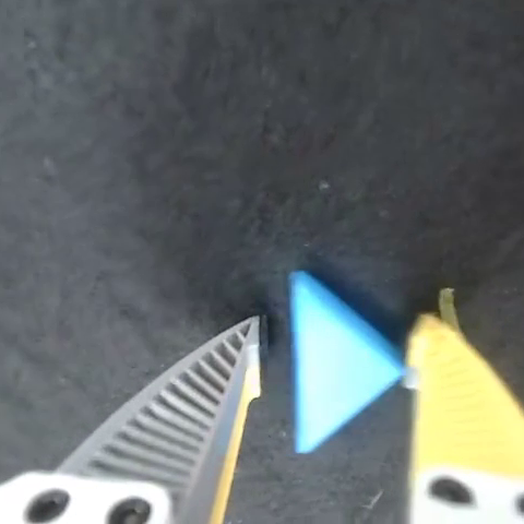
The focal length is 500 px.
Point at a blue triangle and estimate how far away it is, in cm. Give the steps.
Position in the image: (336, 366)
Edges: (291, 362), (401, 358)
Apparent size = sqrt((401 - 291)^2 + (362 - 358)^2) = 110 px
True size ≈ 2.5 cm
Distance = focal length * true size / apparent size = 500 * 2.5 / 110 = 11.4 cm
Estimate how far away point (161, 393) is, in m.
0.095
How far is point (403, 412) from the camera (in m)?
0.129
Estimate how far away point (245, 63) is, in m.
0.090
